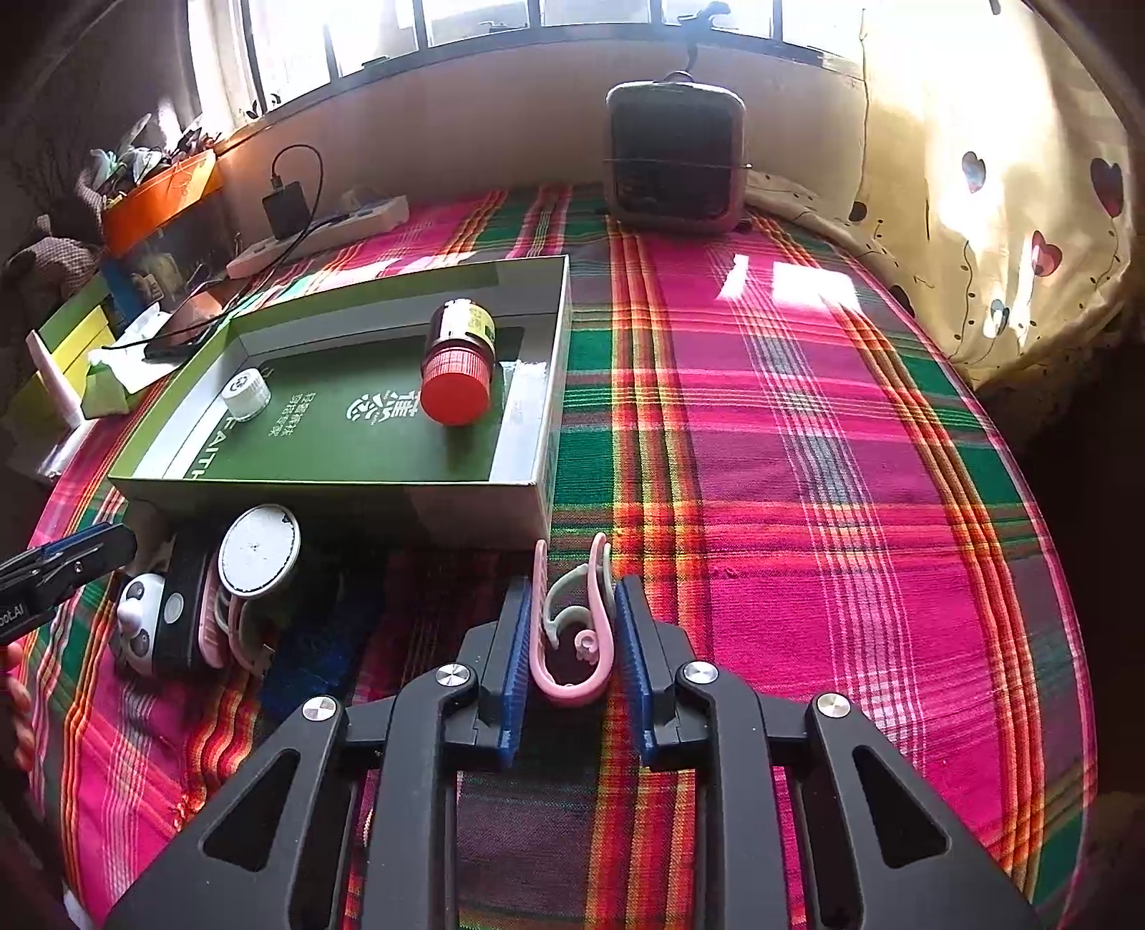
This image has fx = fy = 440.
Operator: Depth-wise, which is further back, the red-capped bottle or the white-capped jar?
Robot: the white-capped jar
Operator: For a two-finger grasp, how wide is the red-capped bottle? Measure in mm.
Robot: 30 mm
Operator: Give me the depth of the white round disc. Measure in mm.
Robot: 112 mm
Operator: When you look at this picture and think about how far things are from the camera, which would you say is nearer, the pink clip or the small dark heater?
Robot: the pink clip
